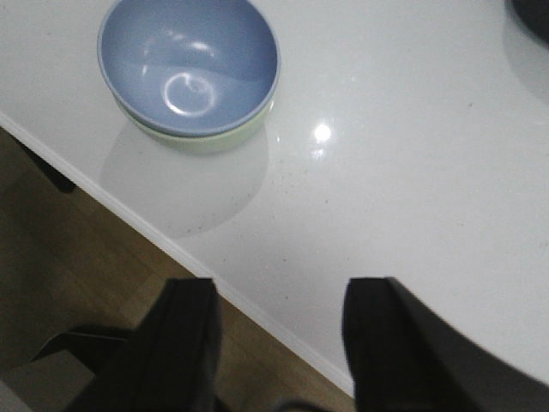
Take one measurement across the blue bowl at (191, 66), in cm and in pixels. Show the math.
True span ≈ 12.7 cm
Opposite edges: (100, 68), (279, 68)
Span in pixels = 279 - 100 = 179 px
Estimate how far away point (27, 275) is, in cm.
102.5
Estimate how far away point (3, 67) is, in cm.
40.8
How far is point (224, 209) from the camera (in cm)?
34.1
